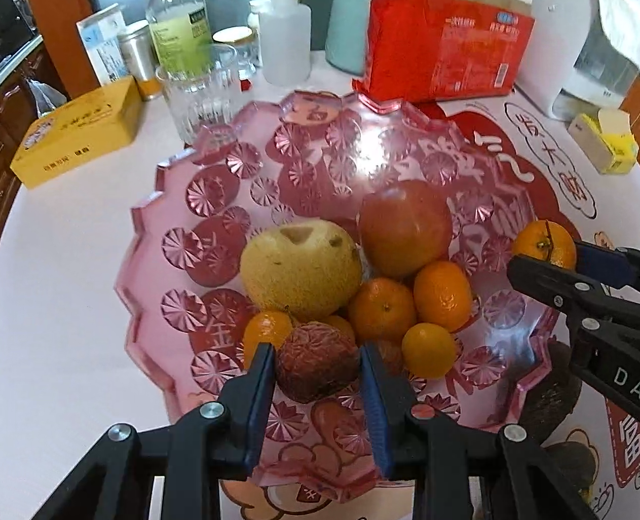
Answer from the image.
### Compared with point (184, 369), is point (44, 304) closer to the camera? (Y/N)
N

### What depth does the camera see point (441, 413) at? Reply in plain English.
In this image, the depth of point (441, 413) is roughly 7.5 cm.

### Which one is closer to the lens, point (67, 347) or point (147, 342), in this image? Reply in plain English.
The nearer to the camera, of point (67, 347) and point (147, 342), is point (147, 342).

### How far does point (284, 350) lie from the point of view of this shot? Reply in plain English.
From where the picture was taken, point (284, 350) is about 11.2 cm away.

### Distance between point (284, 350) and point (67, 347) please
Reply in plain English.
Point (67, 347) lies at a distance from point (284, 350) of about 21.6 cm.

